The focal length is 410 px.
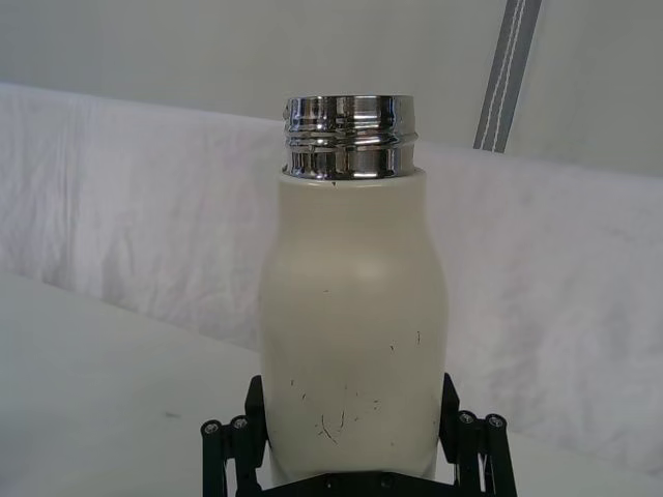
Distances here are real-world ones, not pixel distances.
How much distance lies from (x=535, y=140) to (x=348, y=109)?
665 mm

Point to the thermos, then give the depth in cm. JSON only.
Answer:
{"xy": [353, 330], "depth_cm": 12.2}

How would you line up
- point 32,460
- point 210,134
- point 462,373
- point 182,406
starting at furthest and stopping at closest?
point 210,134
point 462,373
point 182,406
point 32,460

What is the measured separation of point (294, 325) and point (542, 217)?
445mm

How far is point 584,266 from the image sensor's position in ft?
1.57

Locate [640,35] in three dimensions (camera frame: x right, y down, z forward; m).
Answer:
(0.459, -0.330, 0.608)

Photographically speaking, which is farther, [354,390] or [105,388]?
[105,388]

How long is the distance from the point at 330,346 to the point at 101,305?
61.5 cm

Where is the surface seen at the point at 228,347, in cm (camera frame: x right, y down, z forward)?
(-14.6, 12.7, 55.8)

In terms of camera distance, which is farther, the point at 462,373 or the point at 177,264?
the point at 177,264

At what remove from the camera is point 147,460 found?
34.8 centimetres

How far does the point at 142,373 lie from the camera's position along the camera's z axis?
18.45 inches

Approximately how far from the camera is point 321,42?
30.22 inches

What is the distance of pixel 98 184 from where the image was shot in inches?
26.38

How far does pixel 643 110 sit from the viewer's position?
62.3 cm

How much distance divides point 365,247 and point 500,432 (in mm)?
87

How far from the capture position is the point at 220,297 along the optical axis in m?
0.64

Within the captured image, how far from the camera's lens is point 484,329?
1.719 feet
